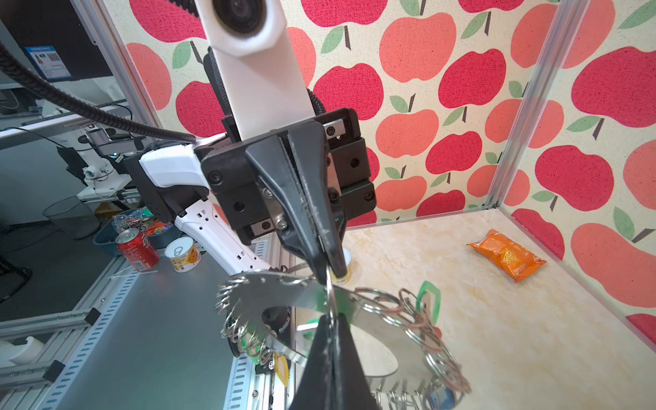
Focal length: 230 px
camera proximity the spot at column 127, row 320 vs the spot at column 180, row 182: spot at column 180, row 182
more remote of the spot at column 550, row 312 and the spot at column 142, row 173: spot at column 550, row 312
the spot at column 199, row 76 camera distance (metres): 0.539
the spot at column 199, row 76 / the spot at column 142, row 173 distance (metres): 0.293
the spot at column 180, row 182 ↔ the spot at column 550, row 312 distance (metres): 0.782
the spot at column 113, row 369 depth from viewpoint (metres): 0.491
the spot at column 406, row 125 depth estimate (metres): 0.658
